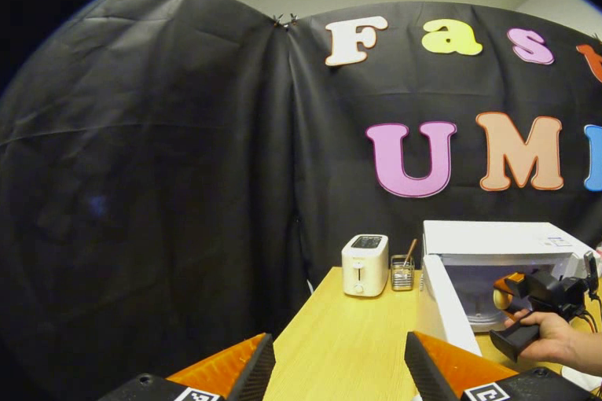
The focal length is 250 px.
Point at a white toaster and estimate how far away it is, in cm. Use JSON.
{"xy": [365, 265], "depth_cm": 67.0}
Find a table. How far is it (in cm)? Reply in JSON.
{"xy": [344, 362], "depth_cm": 44.3}
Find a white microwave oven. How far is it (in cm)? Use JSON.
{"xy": [502, 240], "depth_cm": 46.2}
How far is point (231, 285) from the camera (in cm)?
65.3
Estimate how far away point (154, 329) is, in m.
0.423
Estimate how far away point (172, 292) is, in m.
0.485
